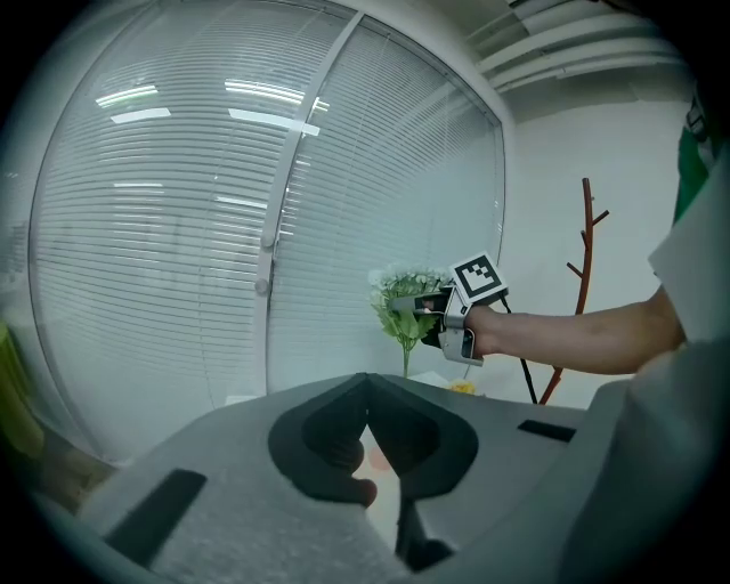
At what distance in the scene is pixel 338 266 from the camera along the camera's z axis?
1.536ft

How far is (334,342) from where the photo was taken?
1.666 ft

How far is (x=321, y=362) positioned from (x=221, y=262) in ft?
1.269

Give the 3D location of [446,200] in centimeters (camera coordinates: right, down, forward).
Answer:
(31.7, -35.5, 60.1)

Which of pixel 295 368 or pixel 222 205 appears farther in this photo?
pixel 295 368

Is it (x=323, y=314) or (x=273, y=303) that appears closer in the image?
(x=273, y=303)

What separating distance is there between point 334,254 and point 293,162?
26.5 centimetres

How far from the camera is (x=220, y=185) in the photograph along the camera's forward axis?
0.290 meters

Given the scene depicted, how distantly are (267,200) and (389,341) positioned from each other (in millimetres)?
567

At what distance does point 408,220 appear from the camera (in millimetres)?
540

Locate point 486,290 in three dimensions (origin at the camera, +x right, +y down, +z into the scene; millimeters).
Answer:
(164, 1, 207)

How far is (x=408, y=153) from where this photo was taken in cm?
48.9

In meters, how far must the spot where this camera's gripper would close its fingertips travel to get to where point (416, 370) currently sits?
0.696

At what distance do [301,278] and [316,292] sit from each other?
55mm

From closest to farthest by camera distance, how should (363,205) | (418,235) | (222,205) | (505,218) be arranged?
(222,205) → (363,205) → (418,235) → (505,218)

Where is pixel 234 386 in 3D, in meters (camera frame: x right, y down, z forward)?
(-0.375, 0.274, 0.381)

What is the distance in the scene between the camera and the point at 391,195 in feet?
1.624

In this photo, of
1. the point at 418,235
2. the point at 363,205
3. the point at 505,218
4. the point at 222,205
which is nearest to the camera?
the point at 222,205

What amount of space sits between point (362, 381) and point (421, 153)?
0.717 meters

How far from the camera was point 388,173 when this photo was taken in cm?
47.4

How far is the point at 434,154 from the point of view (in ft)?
1.758

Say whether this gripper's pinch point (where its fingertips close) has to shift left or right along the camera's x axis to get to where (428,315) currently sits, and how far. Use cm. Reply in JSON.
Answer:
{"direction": "right", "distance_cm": 9.1}

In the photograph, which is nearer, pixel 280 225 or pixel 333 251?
pixel 280 225

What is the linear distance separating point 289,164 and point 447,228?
587 mm

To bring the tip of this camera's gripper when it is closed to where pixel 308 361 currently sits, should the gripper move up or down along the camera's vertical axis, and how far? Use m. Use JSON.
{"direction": "down", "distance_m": 0.161}

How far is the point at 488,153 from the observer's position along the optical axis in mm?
706

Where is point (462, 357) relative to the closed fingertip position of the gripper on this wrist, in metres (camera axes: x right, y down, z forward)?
(0.130, 0.044, 0.110)
